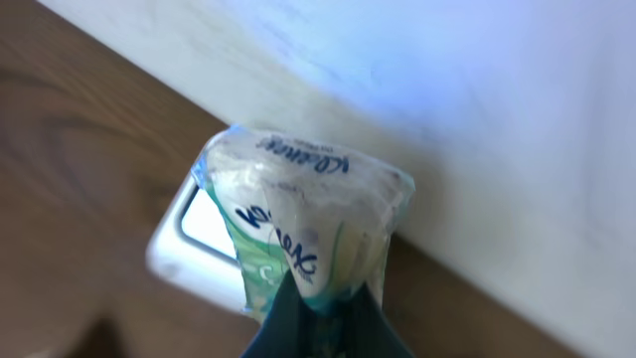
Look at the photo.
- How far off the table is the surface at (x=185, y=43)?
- 0.062 metres
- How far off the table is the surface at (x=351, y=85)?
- 0.121 metres
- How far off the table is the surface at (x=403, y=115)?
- 0.123 metres
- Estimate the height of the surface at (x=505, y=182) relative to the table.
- 0.119 metres
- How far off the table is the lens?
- 0.310 metres
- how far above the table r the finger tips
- 0.212 metres
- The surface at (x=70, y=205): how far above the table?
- 0.000 metres
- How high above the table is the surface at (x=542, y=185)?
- 0.137 metres
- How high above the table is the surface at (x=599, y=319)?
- 0.030 metres
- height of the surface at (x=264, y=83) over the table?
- 0.072 metres
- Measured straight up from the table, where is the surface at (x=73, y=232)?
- 0.000 metres
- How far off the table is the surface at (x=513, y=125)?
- 0.165 metres
